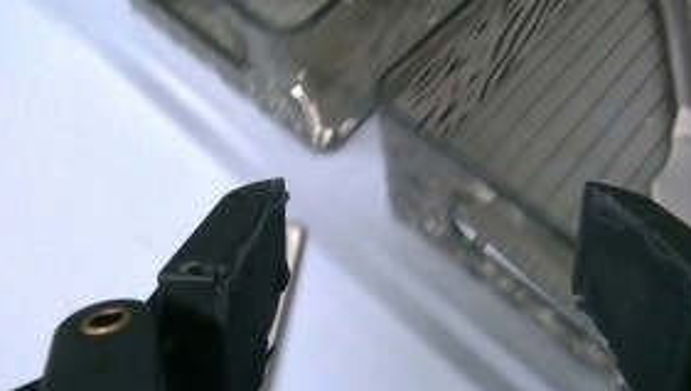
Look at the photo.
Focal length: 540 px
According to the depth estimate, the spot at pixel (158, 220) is 9 in from the camera.
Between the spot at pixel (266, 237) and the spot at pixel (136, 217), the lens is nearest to the spot at pixel (266, 237).
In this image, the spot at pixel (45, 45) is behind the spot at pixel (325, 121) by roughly 3 in.
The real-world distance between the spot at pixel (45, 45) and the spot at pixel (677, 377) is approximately 12 in.
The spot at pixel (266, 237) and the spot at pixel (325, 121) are 5 in apart.
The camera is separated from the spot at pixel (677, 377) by 3 in.
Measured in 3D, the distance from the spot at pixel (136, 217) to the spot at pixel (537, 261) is 6 in.
